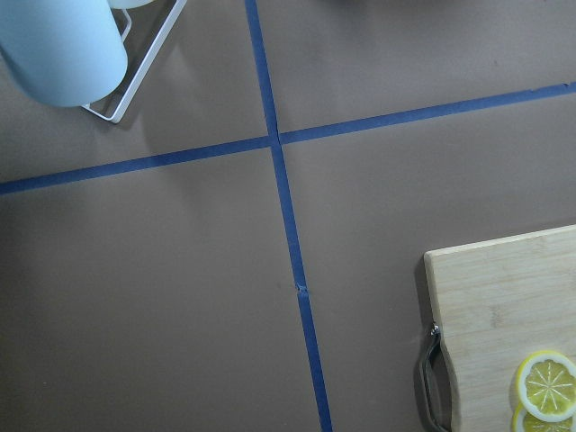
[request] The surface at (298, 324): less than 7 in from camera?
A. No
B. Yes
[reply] A.
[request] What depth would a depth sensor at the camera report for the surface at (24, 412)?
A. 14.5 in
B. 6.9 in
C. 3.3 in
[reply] A.
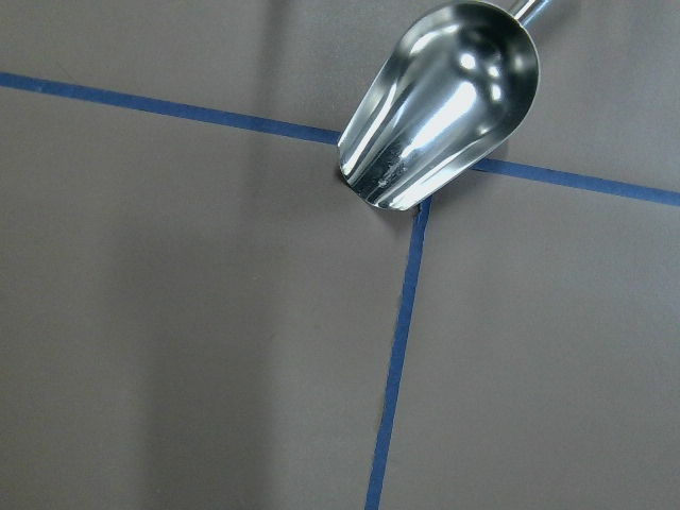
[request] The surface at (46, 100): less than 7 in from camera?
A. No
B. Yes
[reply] A.
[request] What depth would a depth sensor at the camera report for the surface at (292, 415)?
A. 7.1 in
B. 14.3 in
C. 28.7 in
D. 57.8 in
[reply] B.
